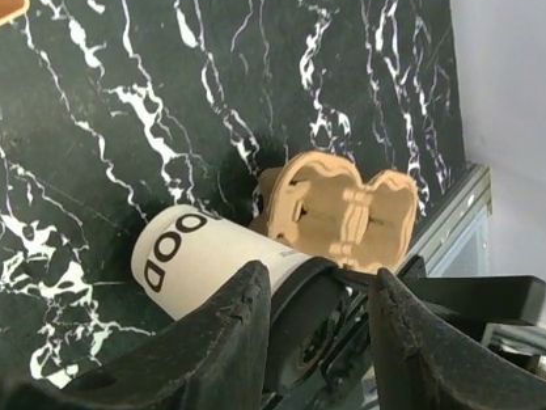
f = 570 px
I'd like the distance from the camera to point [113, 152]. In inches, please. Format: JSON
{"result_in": 14.2}
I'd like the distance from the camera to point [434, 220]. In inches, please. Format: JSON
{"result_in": 27.9}
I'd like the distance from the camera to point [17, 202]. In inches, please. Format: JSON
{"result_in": 12.8}
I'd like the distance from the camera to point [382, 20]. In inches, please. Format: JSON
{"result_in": 20.9}
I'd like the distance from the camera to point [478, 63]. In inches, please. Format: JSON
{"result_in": 26.5}
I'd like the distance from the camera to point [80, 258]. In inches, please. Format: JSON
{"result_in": 14.3}
